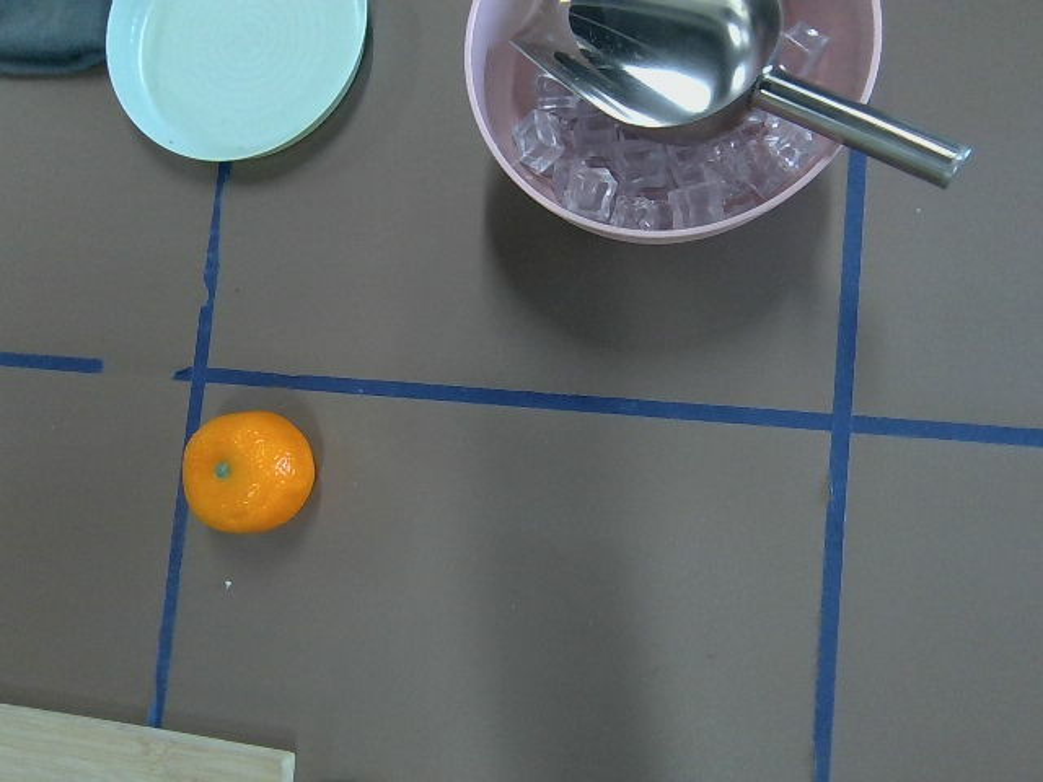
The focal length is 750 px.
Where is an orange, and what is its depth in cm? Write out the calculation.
Location: (248, 468)
Endpoints: (183, 471), (313, 471)
Size in the image = 313 - 183 = 130 px
Physical size ≈ 7.3 cm
Depth = focal length × physical size / size in the image = 750 × 7.3 / 130 = 42.1 cm
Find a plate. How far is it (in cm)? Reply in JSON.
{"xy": [222, 80], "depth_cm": 51.1}
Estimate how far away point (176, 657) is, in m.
0.48
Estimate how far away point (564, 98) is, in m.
0.42
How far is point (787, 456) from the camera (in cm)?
43.2
